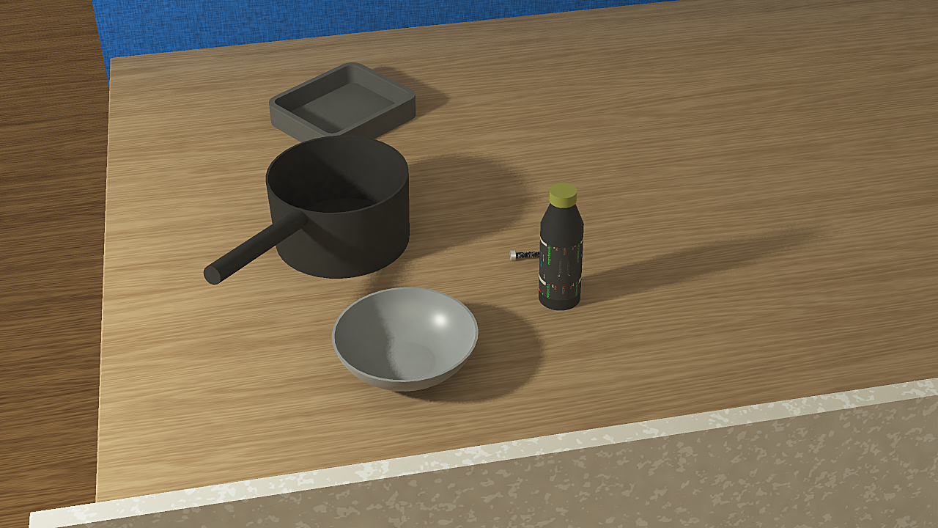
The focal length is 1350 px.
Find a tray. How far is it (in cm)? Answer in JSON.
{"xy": [343, 105], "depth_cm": 190.8}
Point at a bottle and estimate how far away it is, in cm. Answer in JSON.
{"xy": [560, 250], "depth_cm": 149.0}
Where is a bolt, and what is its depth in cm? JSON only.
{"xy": [522, 254], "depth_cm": 161.4}
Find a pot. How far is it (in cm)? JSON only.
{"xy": [330, 188], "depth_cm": 170.9}
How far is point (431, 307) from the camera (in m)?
1.504
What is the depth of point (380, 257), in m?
1.597
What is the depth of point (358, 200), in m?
1.717
